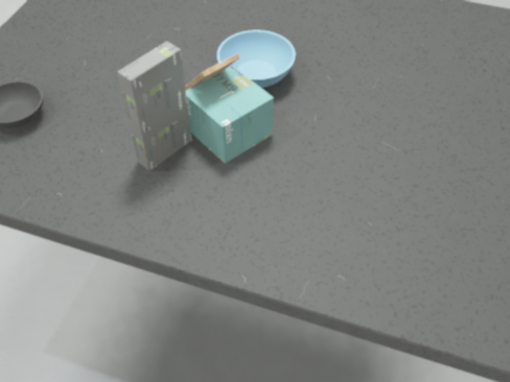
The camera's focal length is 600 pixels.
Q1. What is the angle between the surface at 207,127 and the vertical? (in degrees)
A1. 0

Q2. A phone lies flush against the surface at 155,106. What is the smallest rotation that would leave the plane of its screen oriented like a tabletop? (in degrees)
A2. 90

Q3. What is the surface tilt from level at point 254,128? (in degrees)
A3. 90

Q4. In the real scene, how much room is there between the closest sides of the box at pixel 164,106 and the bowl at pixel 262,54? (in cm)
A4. 11.2

